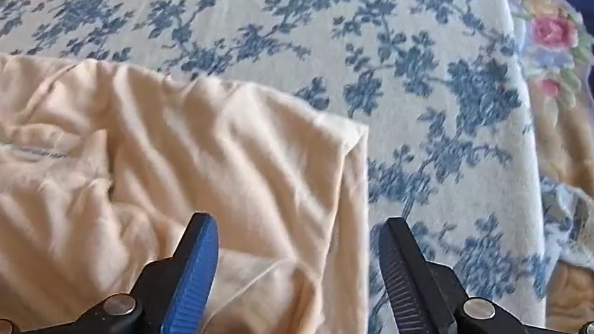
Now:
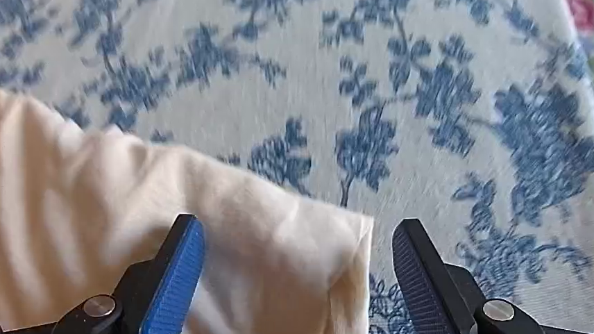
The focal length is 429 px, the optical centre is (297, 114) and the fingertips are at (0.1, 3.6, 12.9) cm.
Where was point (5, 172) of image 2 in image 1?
[123, 103]
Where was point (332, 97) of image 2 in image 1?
[341, 66]
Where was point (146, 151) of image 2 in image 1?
[231, 83]
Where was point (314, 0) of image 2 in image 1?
[327, 9]
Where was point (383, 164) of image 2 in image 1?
[374, 101]
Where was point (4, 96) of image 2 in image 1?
[108, 64]
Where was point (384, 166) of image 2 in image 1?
[375, 102]
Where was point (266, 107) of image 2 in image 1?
[298, 71]
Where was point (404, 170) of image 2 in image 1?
[387, 104]
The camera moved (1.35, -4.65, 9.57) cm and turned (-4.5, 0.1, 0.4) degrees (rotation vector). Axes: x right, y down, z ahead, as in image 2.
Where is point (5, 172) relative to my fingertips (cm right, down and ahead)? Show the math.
Match in image 1: (123, 103)
Lens distortion: too large to triangulate
Estimated depth ~ 13.9 cm
Right of the camera ~ -11.4 cm
Down from the camera ~ 2.3 cm
Offset = (right, down, depth) - fingertips = (-11.4, 2.3, 13.9) - (0.1, 3.6, 12.9) = (-11.5, -1.3, 1.0) cm
Between the fingers? no
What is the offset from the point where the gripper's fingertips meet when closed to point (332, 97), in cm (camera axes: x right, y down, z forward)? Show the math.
Match in image 1: (341, 66)
Lens distortion: small
Without the rotation = (341, 66) rotated by (4.5, -0.1, -0.4) degrees = (340, 31)
Parallax in y = 31 - 97 = -66 px
Pixels from centre = 31 - 114 = -83 px
Depth = (focal length * move down - pixels from centre * move ahead) / parallax = (429 * (-4.65) - (-83) * 9.57) / (-66) = (-1994.85 - (-794.31)) / (-66) = -1200.54 / (-66) = 18.2 cm
Right of the camera = (x - centre x) * depth / focal length = (332 - 297) * 18.2 / 429 = 1.5 cm
Down from the camera = (y - centre y) * depth / focal length = (97 - 114) * 18.2 / 429 = -0.7 cm
Offset = (right, down, depth) - fingertips = (1.5, -0.7, 18.2) - (0.1, 3.6, 12.9) = (1.4, -4.3, 5.3) cm
Between the fingers? no
